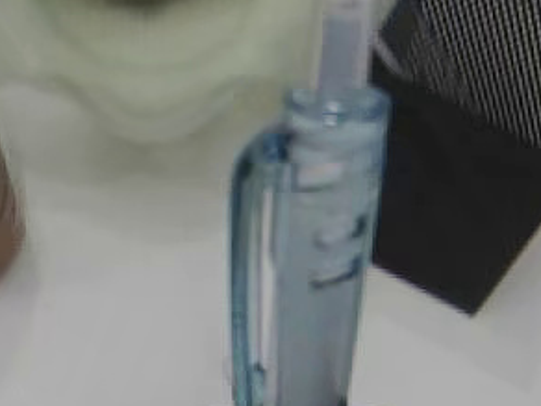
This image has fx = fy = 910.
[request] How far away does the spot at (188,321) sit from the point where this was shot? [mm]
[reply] 339mm
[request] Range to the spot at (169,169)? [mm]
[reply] 369mm
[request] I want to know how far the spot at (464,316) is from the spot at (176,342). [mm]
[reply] 111mm
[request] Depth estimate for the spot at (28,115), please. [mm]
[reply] 377mm
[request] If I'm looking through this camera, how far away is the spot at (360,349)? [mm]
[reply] 340mm
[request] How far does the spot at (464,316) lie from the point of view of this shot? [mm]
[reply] 349mm
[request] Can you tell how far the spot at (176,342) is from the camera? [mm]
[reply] 335mm
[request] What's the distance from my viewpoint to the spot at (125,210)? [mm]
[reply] 359mm
